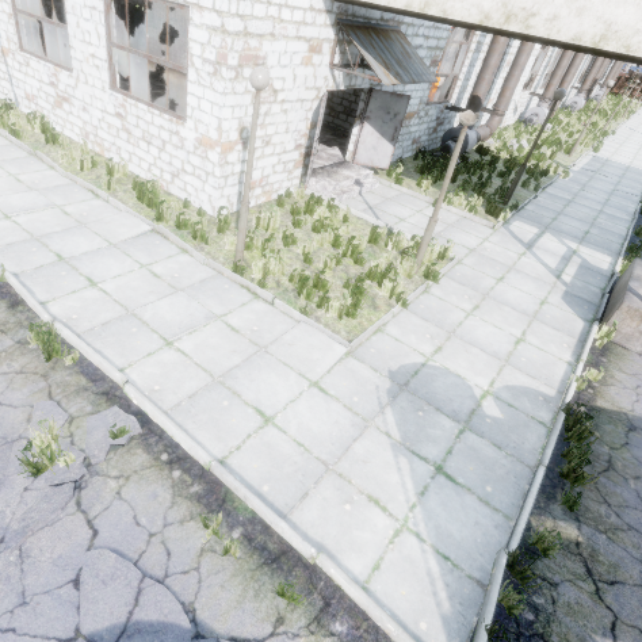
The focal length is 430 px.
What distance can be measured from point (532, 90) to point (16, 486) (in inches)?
1311

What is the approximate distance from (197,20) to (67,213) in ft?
15.2

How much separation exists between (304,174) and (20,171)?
7164mm

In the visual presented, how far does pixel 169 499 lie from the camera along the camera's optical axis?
453 centimetres

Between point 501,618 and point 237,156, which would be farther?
point 237,156

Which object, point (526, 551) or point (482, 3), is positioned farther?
point (482, 3)

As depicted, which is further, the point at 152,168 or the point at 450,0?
the point at 152,168

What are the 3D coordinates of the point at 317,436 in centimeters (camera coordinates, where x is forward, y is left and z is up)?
(566, 7, -151)

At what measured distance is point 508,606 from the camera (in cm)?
449

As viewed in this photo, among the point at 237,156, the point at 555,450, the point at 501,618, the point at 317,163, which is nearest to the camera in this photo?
the point at 501,618

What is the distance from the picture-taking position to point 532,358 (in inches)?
323

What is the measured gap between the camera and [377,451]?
570 centimetres

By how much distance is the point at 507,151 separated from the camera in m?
20.8

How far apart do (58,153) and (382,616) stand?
12.7m

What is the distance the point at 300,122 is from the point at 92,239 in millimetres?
5847

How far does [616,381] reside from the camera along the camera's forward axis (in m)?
8.19

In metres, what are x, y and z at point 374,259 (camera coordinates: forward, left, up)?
(10.00, -1.17, 1.39)

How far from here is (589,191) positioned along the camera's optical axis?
60.5 feet

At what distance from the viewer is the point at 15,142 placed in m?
11.0

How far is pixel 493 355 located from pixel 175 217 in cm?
721

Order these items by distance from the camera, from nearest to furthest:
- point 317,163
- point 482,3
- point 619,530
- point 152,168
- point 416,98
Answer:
point 619,530 → point 482,3 → point 152,168 → point 317,163 → point 416,98

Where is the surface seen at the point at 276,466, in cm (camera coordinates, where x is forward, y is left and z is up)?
(516, 55, -175)

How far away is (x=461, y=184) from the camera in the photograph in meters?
15.1
